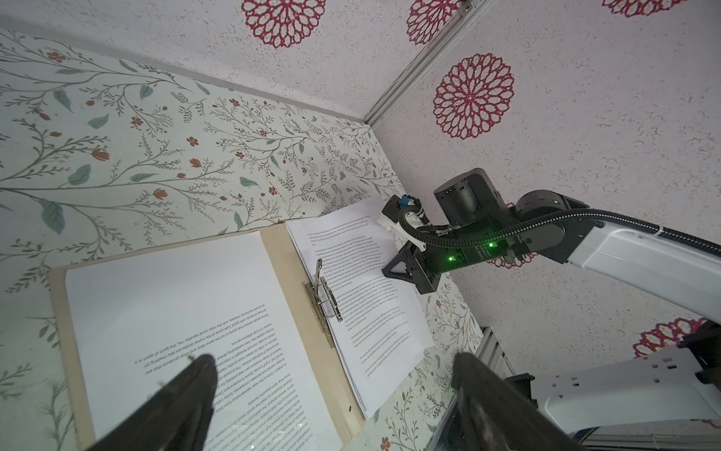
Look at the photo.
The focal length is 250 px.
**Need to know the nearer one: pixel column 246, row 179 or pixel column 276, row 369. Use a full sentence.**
Depth-wise, of pixel column 246, row 179 and pixel column 276, row 369, the nearer is pixel column 276, row 369.

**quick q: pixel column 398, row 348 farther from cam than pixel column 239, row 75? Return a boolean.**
False

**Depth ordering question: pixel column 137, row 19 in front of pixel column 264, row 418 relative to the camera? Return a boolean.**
False

